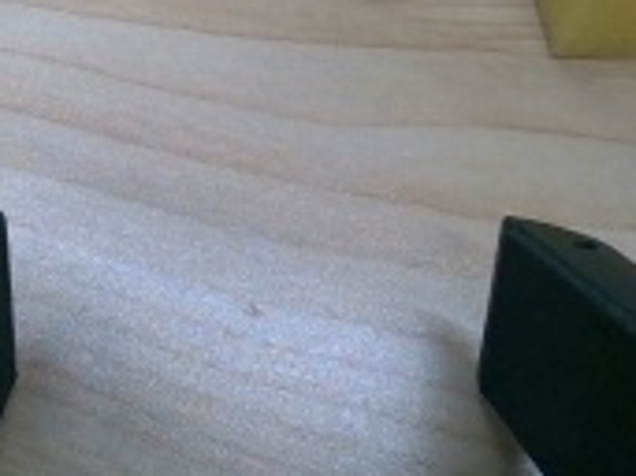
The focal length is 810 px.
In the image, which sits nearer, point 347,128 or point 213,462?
point 213,462

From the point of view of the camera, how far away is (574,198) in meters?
0.128

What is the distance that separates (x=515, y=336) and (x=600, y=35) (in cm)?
6.6

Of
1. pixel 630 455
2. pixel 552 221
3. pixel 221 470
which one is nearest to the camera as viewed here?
pixel 630 455

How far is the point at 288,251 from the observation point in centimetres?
11.6

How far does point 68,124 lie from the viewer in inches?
4.77

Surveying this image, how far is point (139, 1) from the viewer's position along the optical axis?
0.135 m

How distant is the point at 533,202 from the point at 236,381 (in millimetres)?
53

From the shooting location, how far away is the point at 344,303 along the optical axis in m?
0.114

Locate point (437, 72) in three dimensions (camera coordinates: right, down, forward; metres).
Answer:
(0.019, -0.027, 0.137)

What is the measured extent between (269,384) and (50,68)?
0.206 feet

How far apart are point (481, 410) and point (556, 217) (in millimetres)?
33

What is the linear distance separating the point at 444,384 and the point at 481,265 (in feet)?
0.064

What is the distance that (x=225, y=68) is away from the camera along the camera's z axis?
0.131m

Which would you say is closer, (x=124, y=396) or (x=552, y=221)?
(x=124, y=396)

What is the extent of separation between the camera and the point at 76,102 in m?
0.124

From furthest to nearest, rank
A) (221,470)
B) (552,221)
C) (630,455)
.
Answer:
1. (552,221)
2. (221,470)
3. (630,455)

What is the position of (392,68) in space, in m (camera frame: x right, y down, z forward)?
(0.011, -0.028, 0.136)

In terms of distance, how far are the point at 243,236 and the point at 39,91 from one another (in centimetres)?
4.1

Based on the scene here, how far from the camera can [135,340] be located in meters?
0.106

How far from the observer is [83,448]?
98mm

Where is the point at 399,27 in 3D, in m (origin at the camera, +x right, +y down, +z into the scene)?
(0.013, -0.035, 0.141)

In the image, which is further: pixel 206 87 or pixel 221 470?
pixel 206 87
